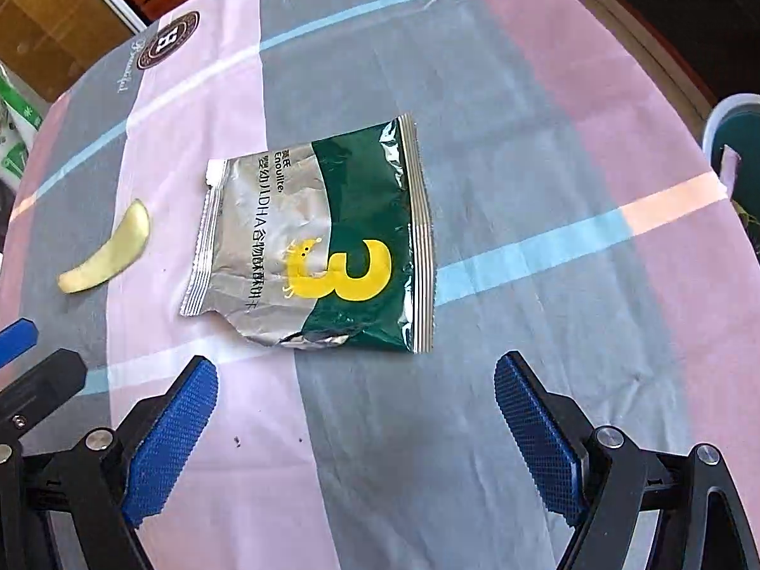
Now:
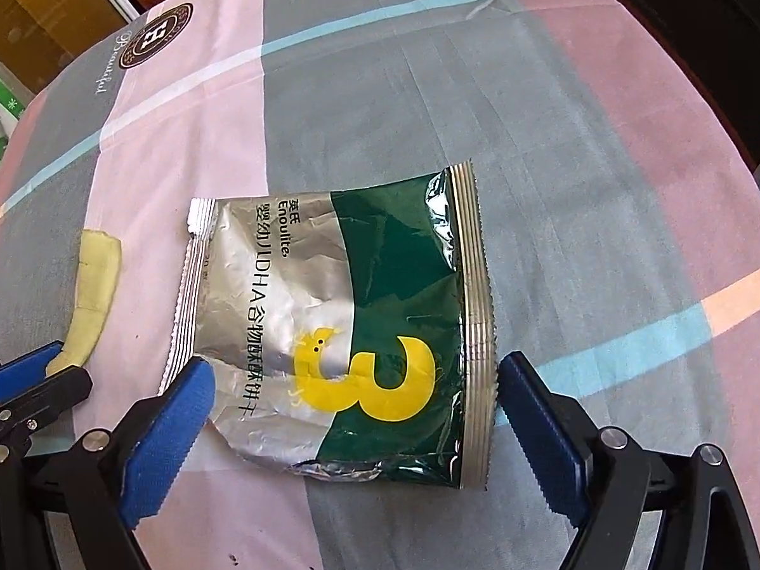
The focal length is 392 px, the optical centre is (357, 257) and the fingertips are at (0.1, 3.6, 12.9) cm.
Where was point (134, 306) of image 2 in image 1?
[162, 248]
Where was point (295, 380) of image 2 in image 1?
[288, 279]
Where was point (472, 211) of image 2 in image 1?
[414, 147]
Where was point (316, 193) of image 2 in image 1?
[301, 144]
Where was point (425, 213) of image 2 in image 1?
[381, 151]
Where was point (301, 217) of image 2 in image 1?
[291, 162]
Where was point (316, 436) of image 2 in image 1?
[302, 316]
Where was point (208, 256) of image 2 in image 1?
[222, 199]
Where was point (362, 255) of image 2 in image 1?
[336, 184]
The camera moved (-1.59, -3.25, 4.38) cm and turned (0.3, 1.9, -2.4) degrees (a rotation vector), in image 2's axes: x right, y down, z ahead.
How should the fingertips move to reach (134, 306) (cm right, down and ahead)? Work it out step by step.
Same point in image 1: (162, 248)
Lens distortion: too large to triangulate
Depth ≈ 16.2 cm
Right of the camera ≈ -10.5 cm
Down from the camera ≈ 2.3 cm
From the fingertips = (right, down, depth) - fingertips = (-10.5, 2.3, 16.2) - (0.1, 3.6, 12.9) = (-10.6, -1.3, 3.3) cm
Between the fingers? no
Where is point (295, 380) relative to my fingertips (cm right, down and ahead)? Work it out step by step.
Same point in image 1: (288, 279)
Lens distortion: small
Corrected for the turn = (288, 279) rotated by (-0.3, -1.9, 2.4) degrees = (274, 278)
Parallax in y = 278 - 380 = -102 px
Pixels from centre = 278 - 257 = 21 px
Depth = (focal length × move down - pixels from centre × move ahead) / parallax = (392 × (-3.25) - 21 × 4.38) / (-102) = (-1274 - 91.98) / (-102) = -1365.98 / (-102) = 13.4 cm
Right of the camera ≈ -2.2 cm
Down from the camera ≈ 4.4 cm
From the fingertips = (right, down, depth) - fingertips = (-2.2, 4.4, 13.4) - (0.1, 3.6, 12.9) = (-2.3, 0.8, 0.5) cm
Between the fingers? maybe
